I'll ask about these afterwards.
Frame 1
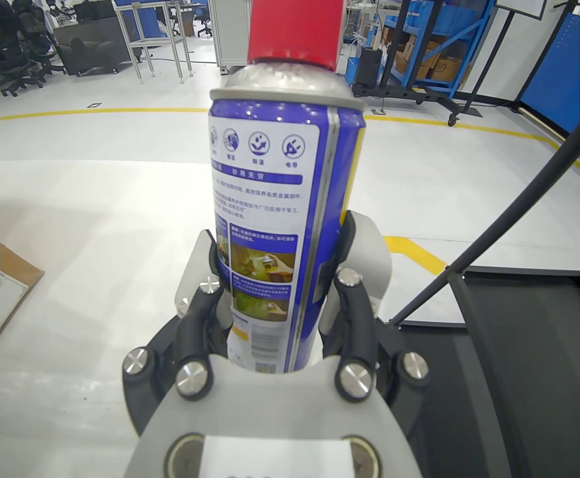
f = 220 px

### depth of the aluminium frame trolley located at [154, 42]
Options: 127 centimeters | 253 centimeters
253 centimeters

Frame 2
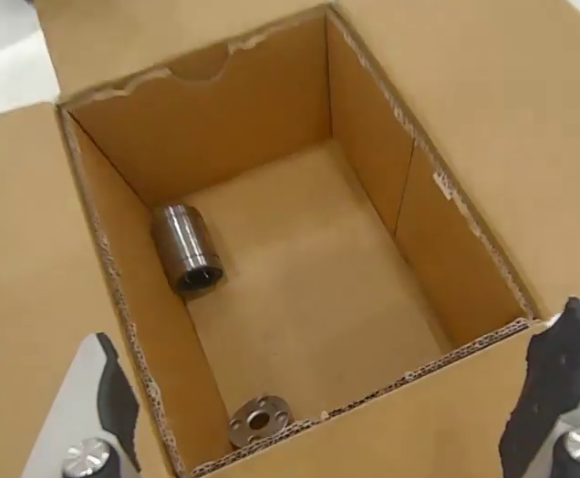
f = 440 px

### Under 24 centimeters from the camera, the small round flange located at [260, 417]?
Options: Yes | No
No

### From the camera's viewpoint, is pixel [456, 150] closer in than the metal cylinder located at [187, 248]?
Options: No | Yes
Yes

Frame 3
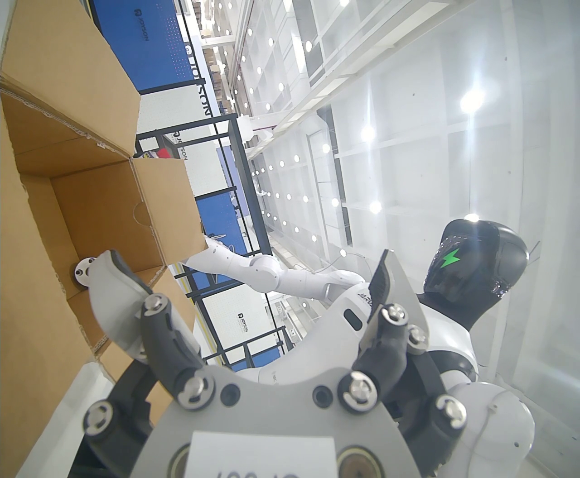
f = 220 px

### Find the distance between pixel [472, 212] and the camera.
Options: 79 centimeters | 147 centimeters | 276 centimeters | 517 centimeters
276 centimeters

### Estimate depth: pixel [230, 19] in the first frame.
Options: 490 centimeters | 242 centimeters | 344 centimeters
242 centimeters

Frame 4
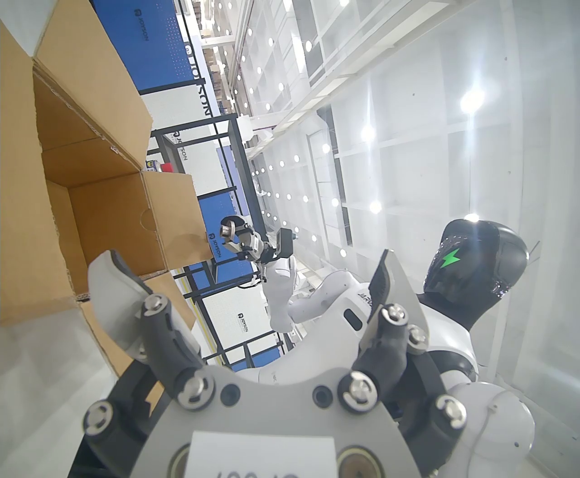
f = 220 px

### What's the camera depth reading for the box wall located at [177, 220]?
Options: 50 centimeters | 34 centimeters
50 centimeters

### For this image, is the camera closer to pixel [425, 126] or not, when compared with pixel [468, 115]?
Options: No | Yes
No

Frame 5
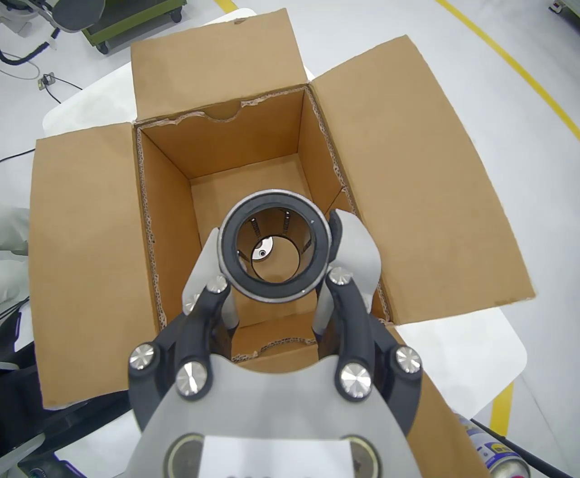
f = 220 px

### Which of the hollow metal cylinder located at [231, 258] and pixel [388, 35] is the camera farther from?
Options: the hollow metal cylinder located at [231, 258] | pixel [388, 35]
pixel [388, 35]

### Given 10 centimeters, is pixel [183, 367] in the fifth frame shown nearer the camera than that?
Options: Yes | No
Yes

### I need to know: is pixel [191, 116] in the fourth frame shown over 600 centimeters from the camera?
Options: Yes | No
No

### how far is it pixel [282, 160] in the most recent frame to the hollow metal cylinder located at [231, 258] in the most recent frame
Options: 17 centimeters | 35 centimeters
35 centimeters

